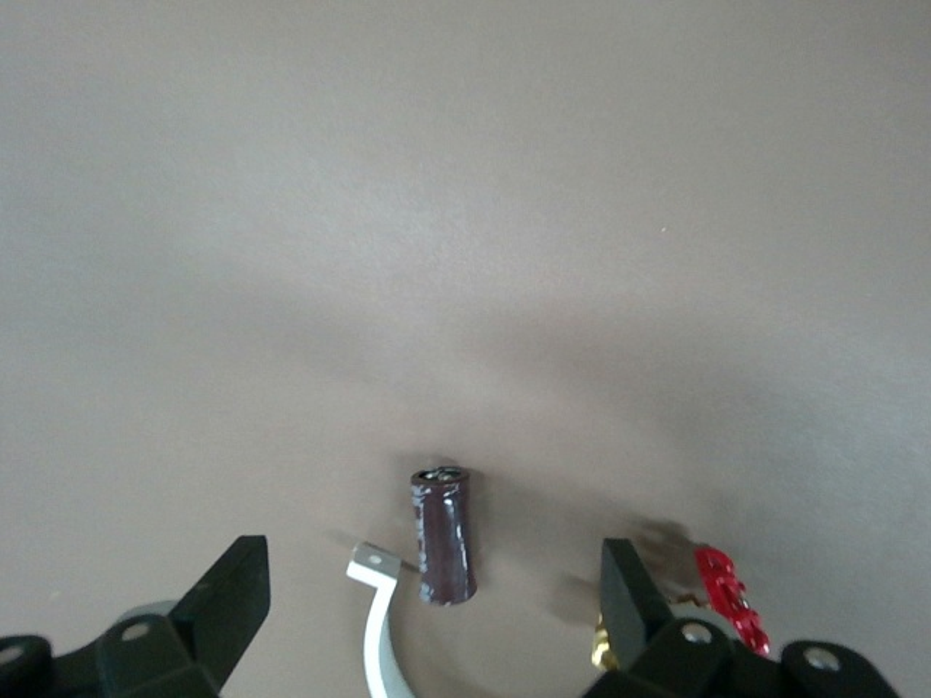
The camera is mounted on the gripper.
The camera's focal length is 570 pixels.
<question>Would the gripper still be short of the capacitor after advancing 6 centimeters in the direction it points?</question>
<answer>yes</answer>
